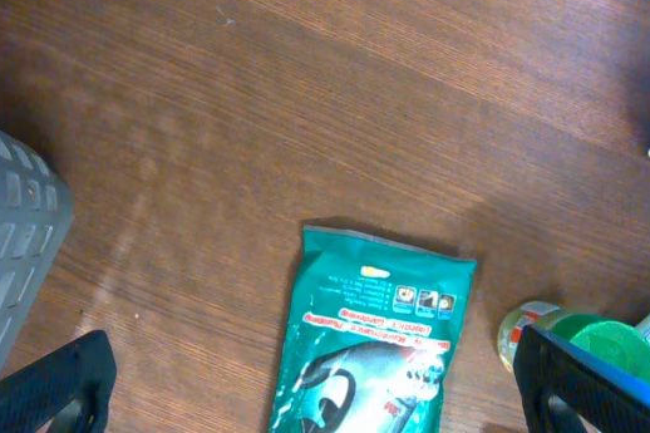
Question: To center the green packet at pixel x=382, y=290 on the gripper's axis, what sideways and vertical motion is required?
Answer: right by 50 mm and down by 122 mm

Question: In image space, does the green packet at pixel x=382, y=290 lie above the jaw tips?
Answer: yes

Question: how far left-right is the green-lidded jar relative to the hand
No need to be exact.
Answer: right by 179 mm

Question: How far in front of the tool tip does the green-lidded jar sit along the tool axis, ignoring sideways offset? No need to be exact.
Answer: approximately 124 mm

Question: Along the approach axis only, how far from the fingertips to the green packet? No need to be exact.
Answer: approximately 182 mm

